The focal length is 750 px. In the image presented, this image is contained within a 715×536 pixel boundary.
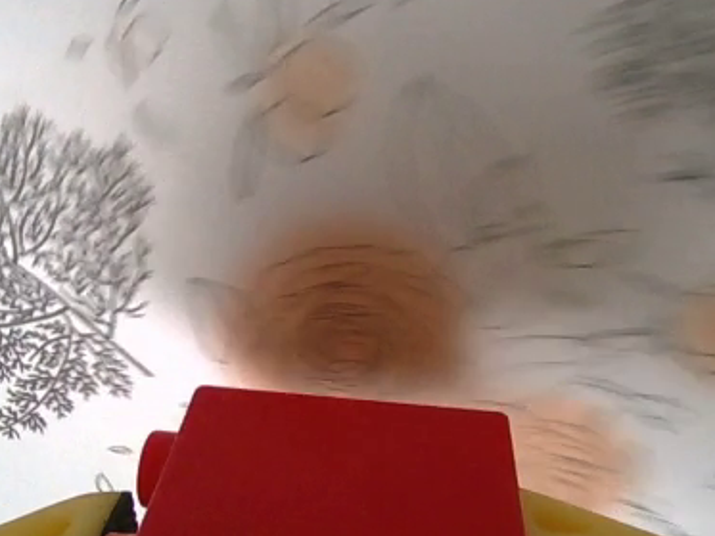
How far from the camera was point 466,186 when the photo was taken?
0.109 meters

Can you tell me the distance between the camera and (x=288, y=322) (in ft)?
0.394

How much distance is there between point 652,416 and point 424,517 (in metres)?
0.063

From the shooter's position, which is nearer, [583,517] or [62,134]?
[583,517]

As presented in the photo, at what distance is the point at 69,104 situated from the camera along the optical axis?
0.106 m

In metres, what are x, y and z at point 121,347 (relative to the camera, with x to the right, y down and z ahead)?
(-0.040, 0.013, 0.124)

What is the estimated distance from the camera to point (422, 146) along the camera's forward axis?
10.7cm

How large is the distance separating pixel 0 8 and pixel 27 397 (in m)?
0.067

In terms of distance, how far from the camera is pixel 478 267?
115 millimetres

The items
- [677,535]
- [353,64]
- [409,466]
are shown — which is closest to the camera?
[409,466]

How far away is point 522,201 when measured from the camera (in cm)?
11.0

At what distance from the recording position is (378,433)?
86 millimetres

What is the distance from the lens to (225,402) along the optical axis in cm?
8.9

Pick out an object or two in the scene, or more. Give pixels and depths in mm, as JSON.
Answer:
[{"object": "red lego", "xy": [324, 535], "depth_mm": 73}]

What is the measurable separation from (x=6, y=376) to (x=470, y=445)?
0.086m

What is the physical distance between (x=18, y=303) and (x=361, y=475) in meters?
0.072

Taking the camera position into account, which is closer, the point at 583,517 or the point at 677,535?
the point at 583,517

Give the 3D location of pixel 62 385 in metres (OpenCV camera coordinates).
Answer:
(-0.052, 0.021, 0.128)
